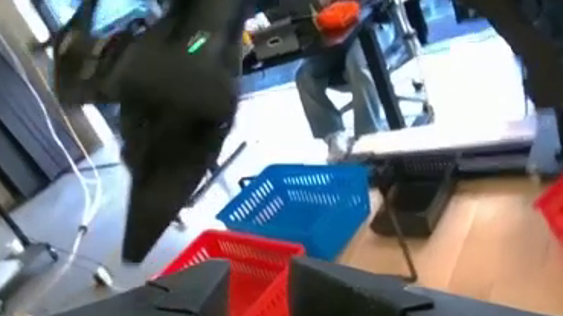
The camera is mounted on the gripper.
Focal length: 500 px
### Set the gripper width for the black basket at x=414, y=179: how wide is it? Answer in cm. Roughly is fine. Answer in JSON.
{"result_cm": 9}

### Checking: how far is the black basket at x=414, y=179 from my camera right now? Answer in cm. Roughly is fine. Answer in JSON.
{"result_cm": 75}

